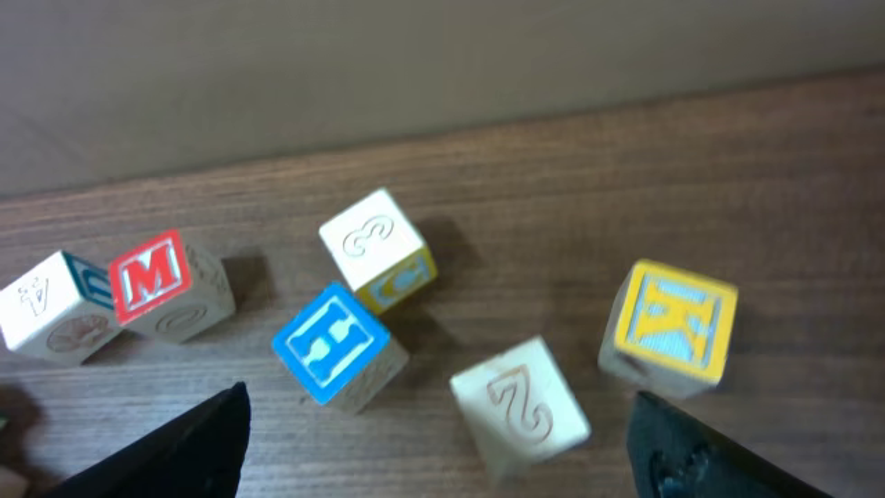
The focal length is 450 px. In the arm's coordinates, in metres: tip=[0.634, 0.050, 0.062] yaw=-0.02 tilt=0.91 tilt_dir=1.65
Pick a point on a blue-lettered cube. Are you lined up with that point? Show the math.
Blue-lettered cube: pixel (342, 354)
Spot straight below the gripper: (462, 439)
Offset right in the image: about -0.036 m
Offset up in the image: about 0.023 m
Image right, in the arm's axes = (cos(yaw), sin(yaw)) = (cos(-0.02), sin(-0.02)) = (1.000, -0.020)
Image up, in the arm's axes = (-sin(yaw), cos(yaw)) = (0.020, 1.000)
Move = offset right * image right + offset up * image up = -0.036 * (1.000, -0.020) + 0.023 * (0.020, 1.000) = (-0.036, 0.024) m
Goal = tip + move = (0.634, 0.050) + (-0.036, 0.024) = (0.598, 0.074) m
Length of the move = sqrt((-0.036)^2 + 0.024^2) = 0.043 m
Lined up (within 0.02 m)? 0.043 >= 0.02, so no
